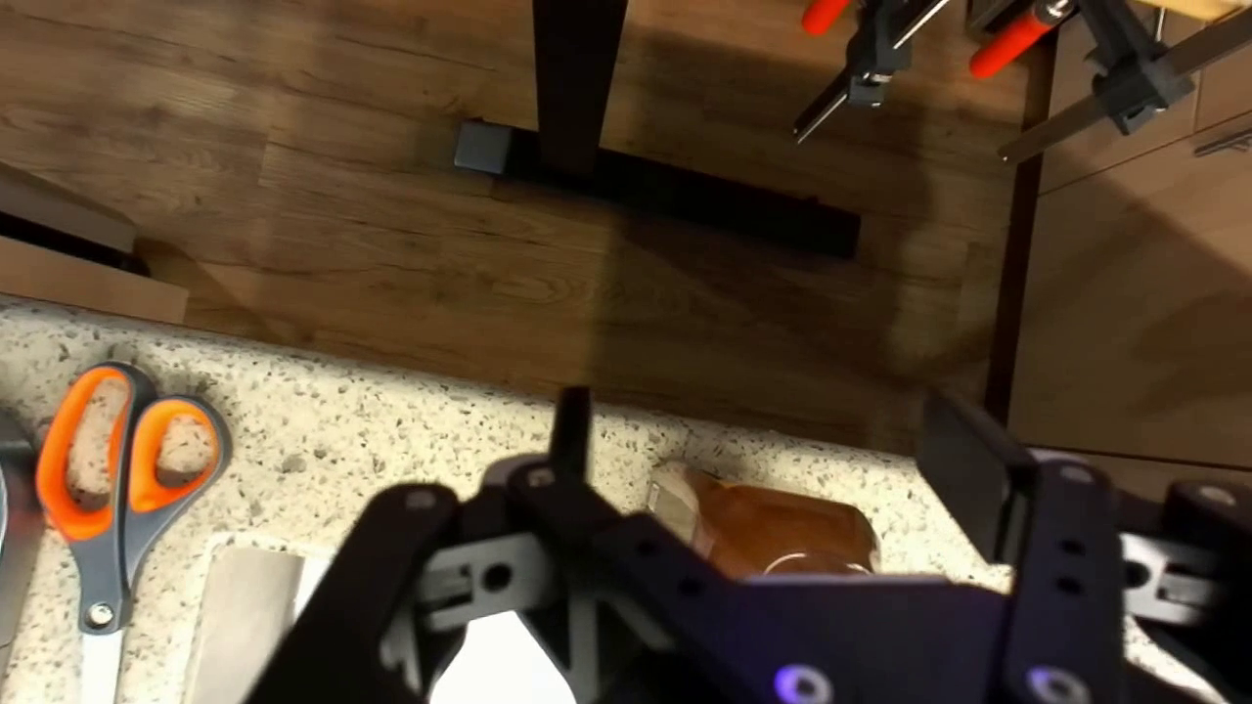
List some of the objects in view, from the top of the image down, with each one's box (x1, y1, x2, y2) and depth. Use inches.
1. black metal stand: [455, 0, 860, 258], 26.4 in
2. silver metal object: [998, 9, 1252, 164], 15.5 in
3. orange and gray scissors: [36, 363, 230, 704], 12.2 in
4. brown bottle: [648, 463, 877, 579], 8.8 in

